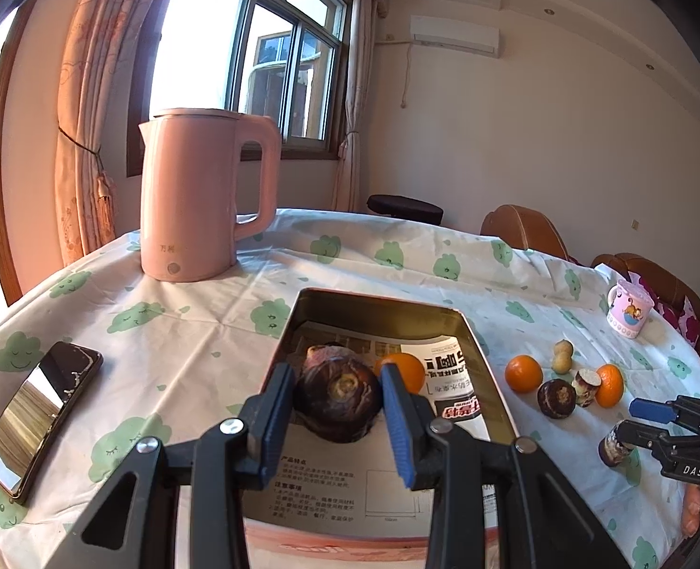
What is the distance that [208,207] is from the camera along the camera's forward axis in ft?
1.016

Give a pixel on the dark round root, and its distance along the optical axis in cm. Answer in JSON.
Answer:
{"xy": [338, 396], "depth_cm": 10.7}

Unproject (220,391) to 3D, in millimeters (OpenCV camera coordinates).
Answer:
(-94, 77, 184)

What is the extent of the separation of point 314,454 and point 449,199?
255.1 centimetres

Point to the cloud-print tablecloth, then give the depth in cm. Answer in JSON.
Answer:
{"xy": [392, 268], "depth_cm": 40.5}

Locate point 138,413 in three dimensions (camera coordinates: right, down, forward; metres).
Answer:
(-0.145, 0.088, 0.144)

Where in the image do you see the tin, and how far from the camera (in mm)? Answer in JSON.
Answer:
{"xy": [486, 367], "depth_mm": 184}

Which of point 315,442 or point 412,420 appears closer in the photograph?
point 412,420

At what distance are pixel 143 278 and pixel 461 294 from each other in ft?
1.433

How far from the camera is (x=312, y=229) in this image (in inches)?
17.08

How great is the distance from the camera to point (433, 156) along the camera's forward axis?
228.7 cm

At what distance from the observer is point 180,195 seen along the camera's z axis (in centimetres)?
28.2

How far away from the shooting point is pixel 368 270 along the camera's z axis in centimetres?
39.8

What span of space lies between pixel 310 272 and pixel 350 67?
88.59 inches

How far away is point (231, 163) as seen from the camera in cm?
31.3

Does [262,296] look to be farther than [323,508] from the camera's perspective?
Yes

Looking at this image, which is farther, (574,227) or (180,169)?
(574,227)

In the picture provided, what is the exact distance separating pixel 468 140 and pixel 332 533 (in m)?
2.649

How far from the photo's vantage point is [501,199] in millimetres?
2203

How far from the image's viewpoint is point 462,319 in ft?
0.797
